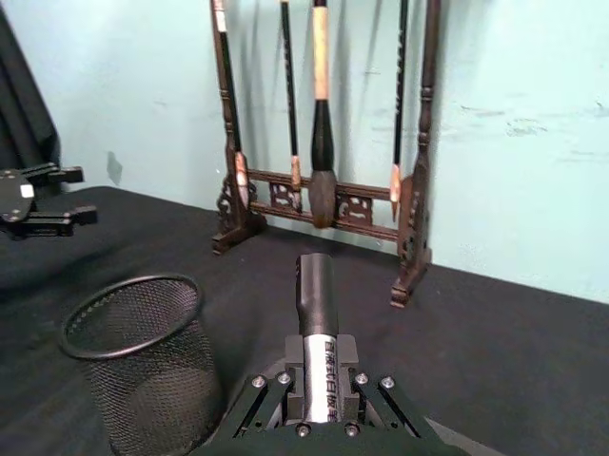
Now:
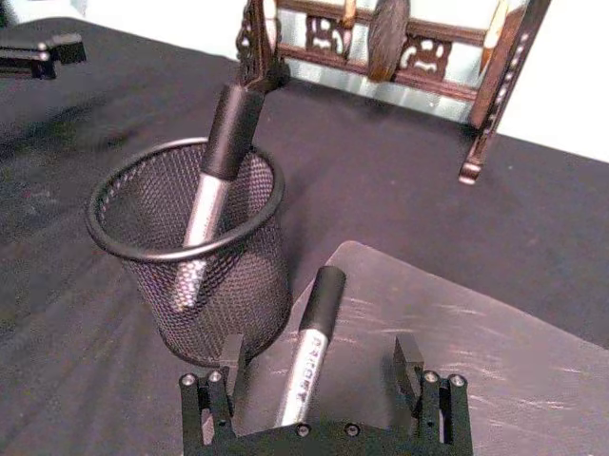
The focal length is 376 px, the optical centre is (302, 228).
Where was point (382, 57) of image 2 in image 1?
[319, 210]
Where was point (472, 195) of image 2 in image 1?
[400, 316]
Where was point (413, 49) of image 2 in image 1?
[346, 204]
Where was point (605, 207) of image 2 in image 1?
[515, 323]
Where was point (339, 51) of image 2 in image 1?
[294, 207]
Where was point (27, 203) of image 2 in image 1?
[33, 331]
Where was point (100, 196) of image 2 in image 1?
[72, 317]
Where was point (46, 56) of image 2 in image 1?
[68, 221]
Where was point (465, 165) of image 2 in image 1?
[392, 291]
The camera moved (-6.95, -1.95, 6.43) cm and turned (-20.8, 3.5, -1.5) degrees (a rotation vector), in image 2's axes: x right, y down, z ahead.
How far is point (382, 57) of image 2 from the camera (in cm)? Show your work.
In image 1: (319, 210)
Lens distortion: small
Corrected for the turn = (319, 210) rotated by (20.8, -3.5, 1.5) degrees = (299, 64)
Parallax in x = 299 − 382 = -83 px
Pixels from centre = 299 − 302 = -3 px
Depth = (focal length × move right − pixels from centre × move ahead) ÷ parallax = (376 × (-6.95) − (-3) × 6.43) ÷ (-83) = (-2613.2 − (-19.29)) ÷ (-83) = -2593.91 ÷ (-83) = 31.3 cm
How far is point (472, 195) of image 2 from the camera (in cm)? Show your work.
In image 1: (400, 316)
Lens distortion: small
Corrected for the turn = (400, 316) rotated by (20.8, -3.5, 1.5) degrees = (374, 180)
Parallax in x = 374 − 472 = -98 px
Pixels from centre = 374 − 302 = 72 px
Depth = (focal length × move right − pixels from centre × move ahead) ÷ parallax = (376 × (-6.95) − 72 × 6.43) ÷ (-98) = (-2613.2 − 462.96) ÷ (-98) = -3076.16 ÷ (-98) = 31.4 cm
